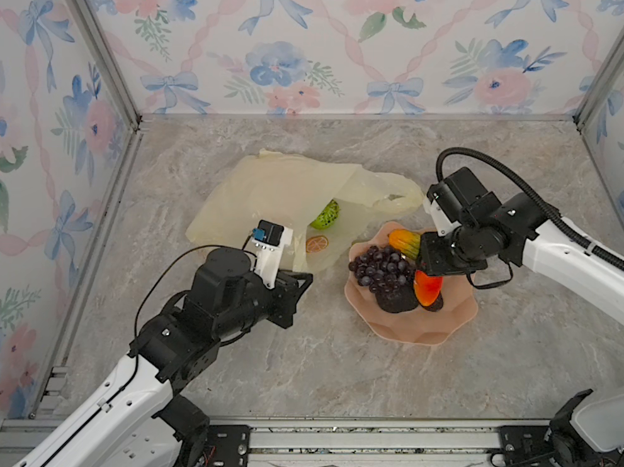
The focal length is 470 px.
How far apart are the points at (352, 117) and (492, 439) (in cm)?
80.0
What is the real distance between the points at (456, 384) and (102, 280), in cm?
71.2
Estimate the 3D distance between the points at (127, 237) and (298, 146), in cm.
44.5
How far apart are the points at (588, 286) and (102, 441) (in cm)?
53.0
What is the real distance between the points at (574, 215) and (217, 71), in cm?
90.6
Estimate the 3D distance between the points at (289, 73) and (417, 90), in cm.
33.4
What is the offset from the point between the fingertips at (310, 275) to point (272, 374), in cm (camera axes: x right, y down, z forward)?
-7.0, 19.3, 7.0
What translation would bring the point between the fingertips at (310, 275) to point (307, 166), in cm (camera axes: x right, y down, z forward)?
-1.1, -17.7, 14.1
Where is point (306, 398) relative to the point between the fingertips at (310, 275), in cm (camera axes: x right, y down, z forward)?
-0.7, 22.3, 4.4
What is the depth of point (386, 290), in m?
0.865
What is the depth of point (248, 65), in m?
1.160
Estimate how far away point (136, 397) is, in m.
0.502
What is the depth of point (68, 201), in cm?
99.1
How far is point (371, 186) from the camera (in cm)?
95.7
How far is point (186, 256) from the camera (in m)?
0.641
